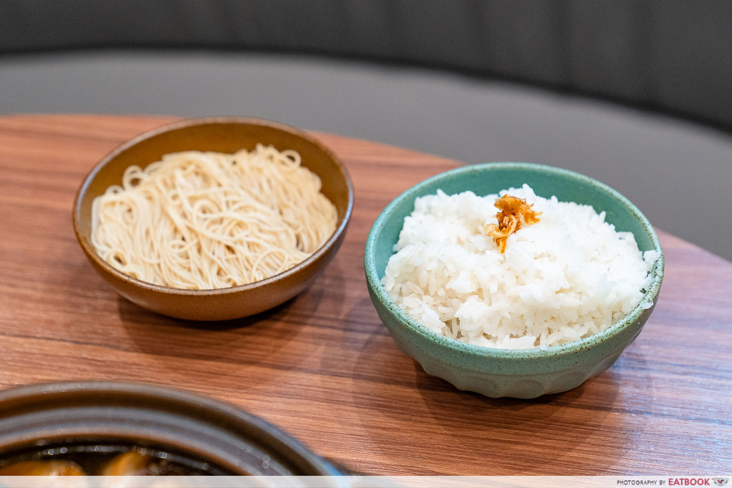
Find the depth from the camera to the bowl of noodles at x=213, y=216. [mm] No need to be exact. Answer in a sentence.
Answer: The distance between the camera and the bowl of noodles at x=213, y=216 comes out to 462 mm.
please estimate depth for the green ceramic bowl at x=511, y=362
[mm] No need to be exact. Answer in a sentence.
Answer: The image puts the green ceramic bowl at x=511, y=362 at a depth of 345 mm.
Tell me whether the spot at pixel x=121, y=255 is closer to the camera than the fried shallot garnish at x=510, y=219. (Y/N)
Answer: N
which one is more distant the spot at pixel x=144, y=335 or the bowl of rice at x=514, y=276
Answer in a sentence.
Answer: Of the spot at pixel x=144, y=335 and the bowl of rice at x=514, y=276, the one sitting further away is the spot at pixel x=144, y=335.
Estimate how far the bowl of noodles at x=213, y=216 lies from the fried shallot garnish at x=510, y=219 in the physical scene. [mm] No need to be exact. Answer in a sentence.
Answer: The straight-line distance between the fried shallot garnish at x=510, y=219 and the bowl of noodles at x=213, y=216 is 154 mm.
